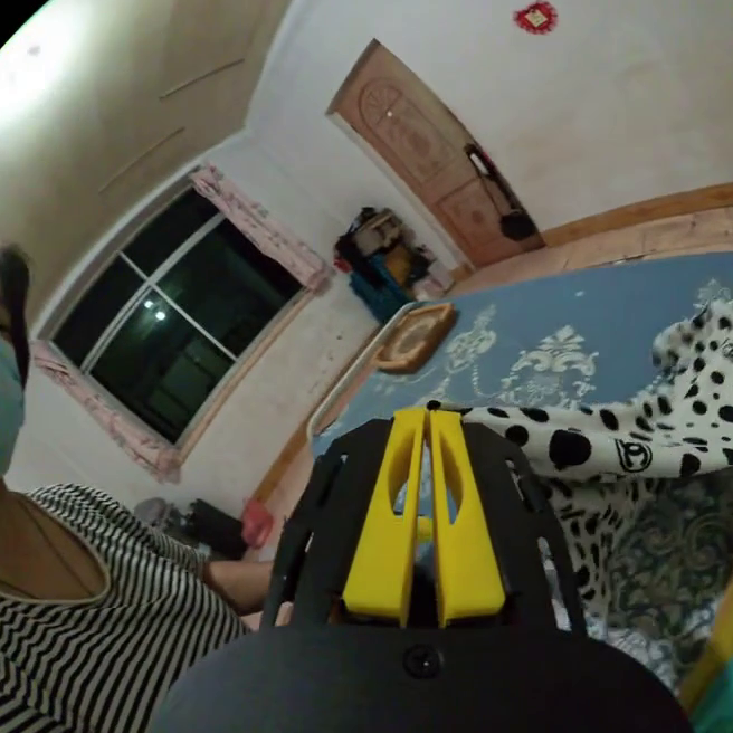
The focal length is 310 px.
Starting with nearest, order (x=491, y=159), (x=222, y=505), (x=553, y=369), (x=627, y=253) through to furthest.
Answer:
(x=553, y=369), (x=627, y=253), (x=491, y=159), (x=222, y=505)

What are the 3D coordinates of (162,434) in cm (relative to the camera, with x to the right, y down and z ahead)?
(-244.5, 68.3, 329.2)

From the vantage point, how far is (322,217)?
3.907m

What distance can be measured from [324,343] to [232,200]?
6.939 ft

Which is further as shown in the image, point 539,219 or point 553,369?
point 539,219

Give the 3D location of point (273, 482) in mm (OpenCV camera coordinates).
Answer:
(-1116, 1284, 3408)

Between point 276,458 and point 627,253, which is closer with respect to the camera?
point 627,253

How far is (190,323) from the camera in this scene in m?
3.514

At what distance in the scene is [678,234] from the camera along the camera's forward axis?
120.9cm

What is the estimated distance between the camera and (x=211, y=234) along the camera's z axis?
364.3cm

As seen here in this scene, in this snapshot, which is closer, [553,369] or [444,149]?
[553,369]

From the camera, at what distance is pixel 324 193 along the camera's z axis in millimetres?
3749

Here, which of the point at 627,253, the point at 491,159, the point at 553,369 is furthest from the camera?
the point at 491,159

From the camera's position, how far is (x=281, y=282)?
3.913 m

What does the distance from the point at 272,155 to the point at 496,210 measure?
3.011 metres

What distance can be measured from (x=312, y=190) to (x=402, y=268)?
167.9 cm

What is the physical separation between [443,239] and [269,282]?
212.2 centimetres

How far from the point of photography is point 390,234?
327.2 cm

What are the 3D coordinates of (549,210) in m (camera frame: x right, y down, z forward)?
(1.418, -1.352, 2.159)

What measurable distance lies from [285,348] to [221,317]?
907 mm

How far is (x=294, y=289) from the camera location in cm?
396.9

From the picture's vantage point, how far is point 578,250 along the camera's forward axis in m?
1.981

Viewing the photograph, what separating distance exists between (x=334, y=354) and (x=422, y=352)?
2668mm
